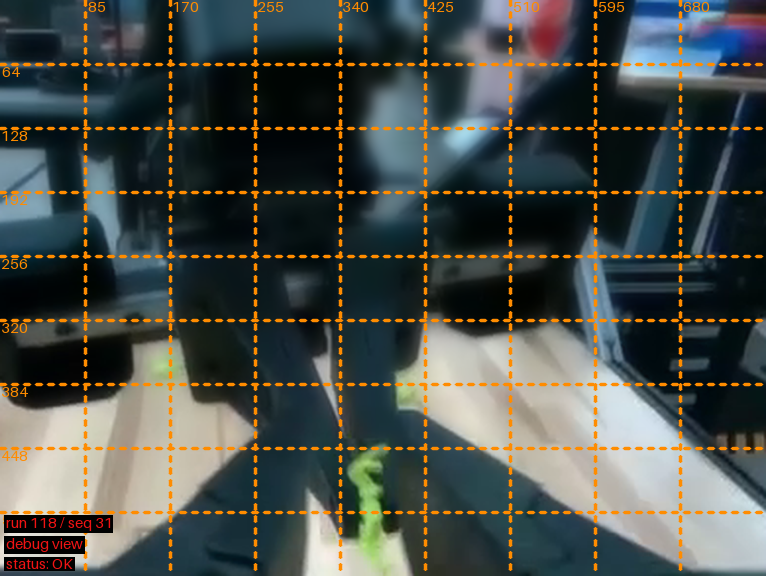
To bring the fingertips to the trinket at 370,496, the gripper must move 0.6 centimeters to the right, 2.7 centimeters down and 2.2 centimeters forward.
